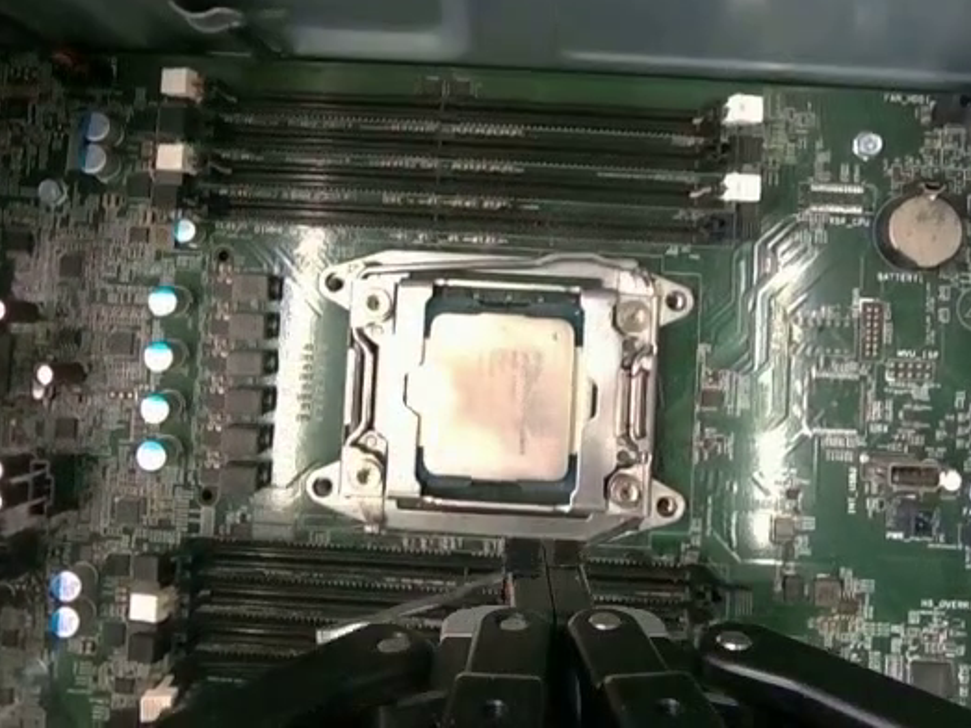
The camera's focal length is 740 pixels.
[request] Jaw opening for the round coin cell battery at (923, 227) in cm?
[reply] 2.3
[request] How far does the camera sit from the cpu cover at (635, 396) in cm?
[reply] 19.6
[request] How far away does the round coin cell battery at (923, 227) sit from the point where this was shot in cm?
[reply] 19.8
